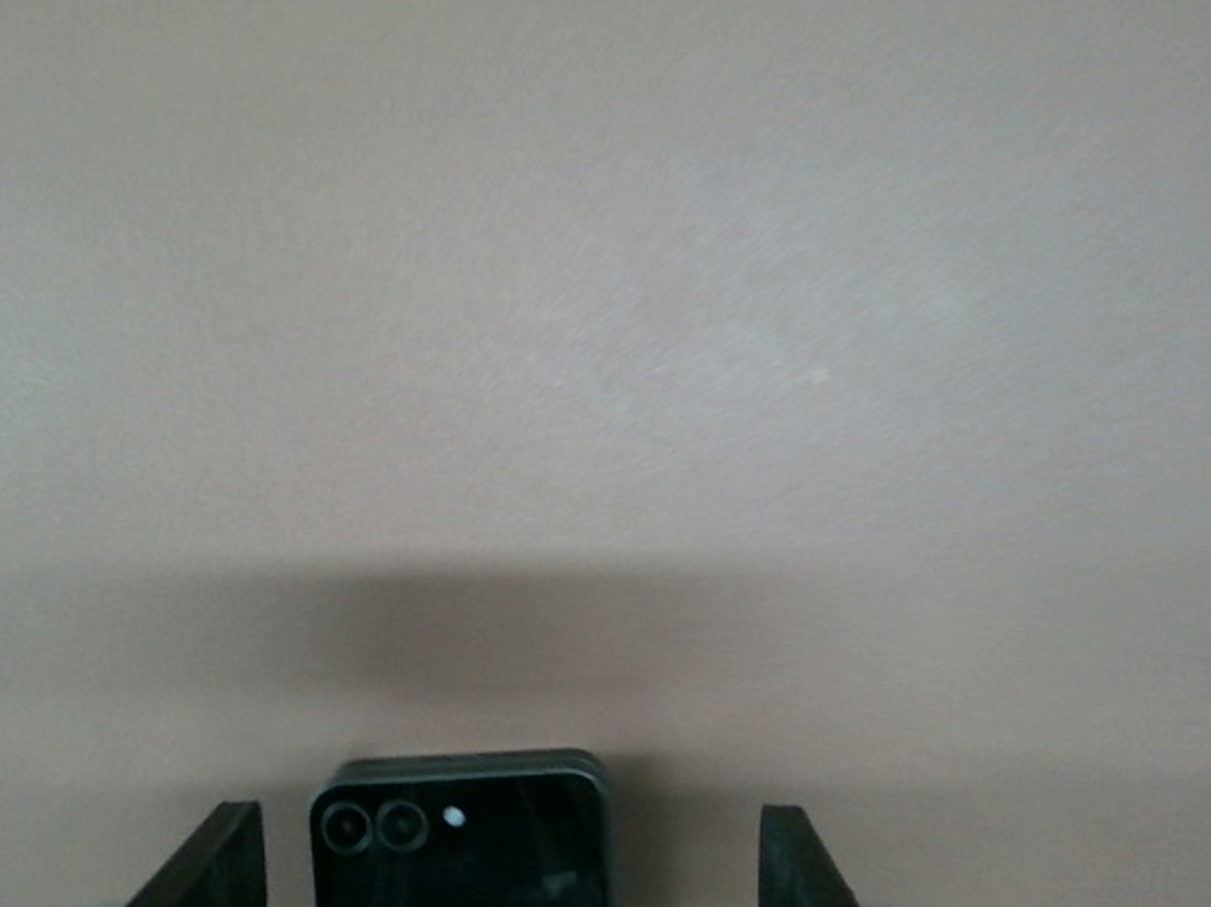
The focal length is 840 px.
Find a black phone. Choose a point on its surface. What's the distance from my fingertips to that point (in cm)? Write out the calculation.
Where the fingertips would meet: pixel (512, 824), depth ≈ 16.4 cm
Black phone: pixel (460, 864), depth ≈ 18.6 cm
Ahead = object depth - fingertip depth = 18.6 - 16.4 = 2.2 cm
Right of the fingertips ≈ -1.3 cm
Down from the fingertips ≈ 1.7 cm
Straight-line distance = √(ahead² + right² + down²) = √(2.2² + (-1.3)² + 1.7²) = 3.1 cm
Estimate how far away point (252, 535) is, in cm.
20.6
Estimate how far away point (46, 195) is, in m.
0.205
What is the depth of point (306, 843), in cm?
20.8
